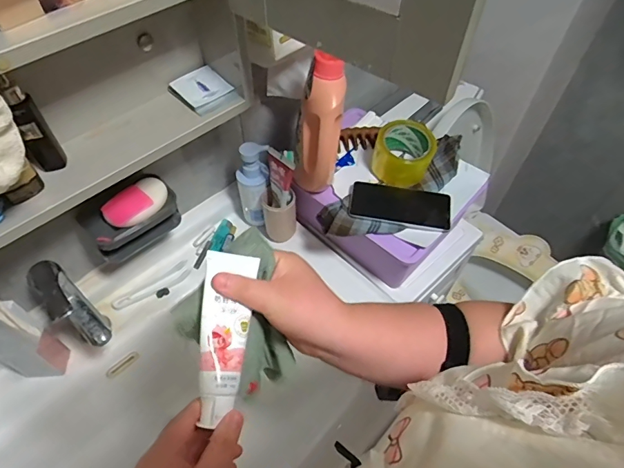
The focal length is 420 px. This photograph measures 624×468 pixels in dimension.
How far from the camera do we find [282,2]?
407 mm

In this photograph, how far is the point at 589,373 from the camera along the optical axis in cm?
22.8

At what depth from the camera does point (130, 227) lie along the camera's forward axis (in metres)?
0.589

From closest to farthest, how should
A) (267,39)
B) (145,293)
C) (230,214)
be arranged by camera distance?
(267,39), (145,293), (230,214)

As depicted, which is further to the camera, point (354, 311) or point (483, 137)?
point (483, 137)

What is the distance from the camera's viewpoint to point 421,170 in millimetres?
711

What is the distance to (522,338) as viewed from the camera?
0.339m

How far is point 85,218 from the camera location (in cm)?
57.3

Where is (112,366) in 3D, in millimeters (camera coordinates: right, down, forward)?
(-332, 221, 686)

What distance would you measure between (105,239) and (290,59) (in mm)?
399

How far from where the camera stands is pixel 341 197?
0.722 metres

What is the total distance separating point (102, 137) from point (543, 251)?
1.218 m

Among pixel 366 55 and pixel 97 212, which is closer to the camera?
pixel 366 55

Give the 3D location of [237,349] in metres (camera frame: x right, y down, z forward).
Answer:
(-0.059, 0.090, 0.324)

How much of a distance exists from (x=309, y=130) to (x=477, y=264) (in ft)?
3.010

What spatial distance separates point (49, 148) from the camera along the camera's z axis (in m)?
0.464

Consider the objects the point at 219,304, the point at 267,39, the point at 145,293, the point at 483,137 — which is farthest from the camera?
the point at 483,137

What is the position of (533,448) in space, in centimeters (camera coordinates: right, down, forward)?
(11.4, 11.0, 21.9)

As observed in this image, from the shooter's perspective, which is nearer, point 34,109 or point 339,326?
point 339,326

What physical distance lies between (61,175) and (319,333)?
375 millimetres

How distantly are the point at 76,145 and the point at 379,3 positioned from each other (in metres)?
0.388

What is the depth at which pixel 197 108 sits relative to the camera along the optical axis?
1.801ft

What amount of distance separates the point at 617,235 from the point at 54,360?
1586 millimetres
